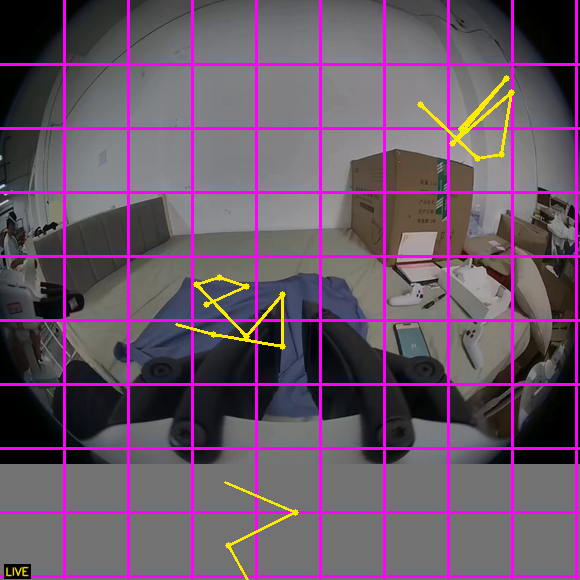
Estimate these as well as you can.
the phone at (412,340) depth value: 0.303 metres
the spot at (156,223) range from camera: 1.095 metres
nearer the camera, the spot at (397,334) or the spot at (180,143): the spot at (397,334)
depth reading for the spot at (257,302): 0.506 metres
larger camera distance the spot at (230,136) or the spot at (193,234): the spot at (193,234)
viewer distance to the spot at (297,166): 1.140 metres
